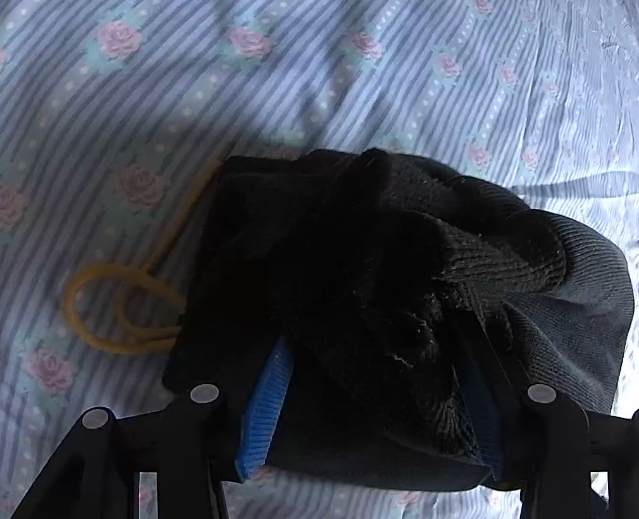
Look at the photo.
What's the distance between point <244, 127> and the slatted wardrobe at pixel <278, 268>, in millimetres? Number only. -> can't see any slatted wardrobe
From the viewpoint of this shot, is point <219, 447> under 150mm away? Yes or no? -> yes
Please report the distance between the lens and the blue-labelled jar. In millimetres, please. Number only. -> not in this picture
